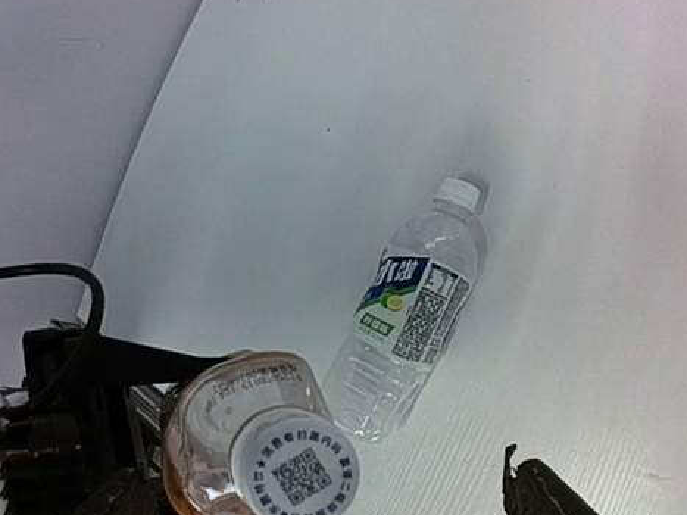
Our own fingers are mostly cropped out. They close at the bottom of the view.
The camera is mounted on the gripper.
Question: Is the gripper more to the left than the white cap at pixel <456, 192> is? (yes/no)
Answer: yes

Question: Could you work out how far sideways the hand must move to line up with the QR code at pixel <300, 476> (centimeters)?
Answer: left: 0.7 cm

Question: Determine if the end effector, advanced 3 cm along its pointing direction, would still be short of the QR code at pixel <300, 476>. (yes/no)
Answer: no

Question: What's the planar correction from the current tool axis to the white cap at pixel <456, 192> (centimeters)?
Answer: right: 9.5 cm, then down: 3.9 cm

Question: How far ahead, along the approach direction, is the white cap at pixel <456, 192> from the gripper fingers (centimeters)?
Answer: ~27.5 cm

